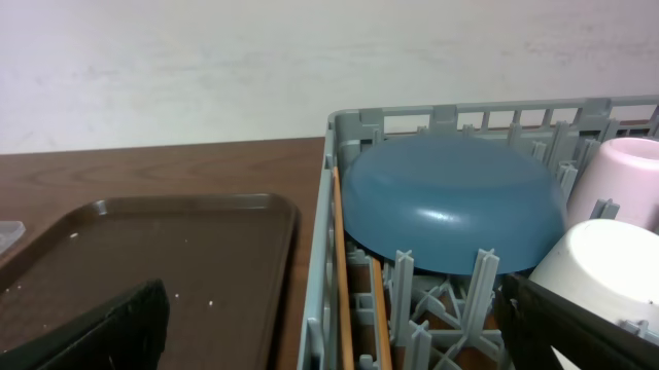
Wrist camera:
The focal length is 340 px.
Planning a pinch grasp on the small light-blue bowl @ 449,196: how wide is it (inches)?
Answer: Just about 7 inches.
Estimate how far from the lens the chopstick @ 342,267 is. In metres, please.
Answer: Around 0.25 metres.
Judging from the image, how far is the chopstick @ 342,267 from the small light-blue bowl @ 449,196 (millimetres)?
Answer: Roughly 94 millimetres.
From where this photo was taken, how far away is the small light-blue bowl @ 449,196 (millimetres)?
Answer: About 241 millimetres.
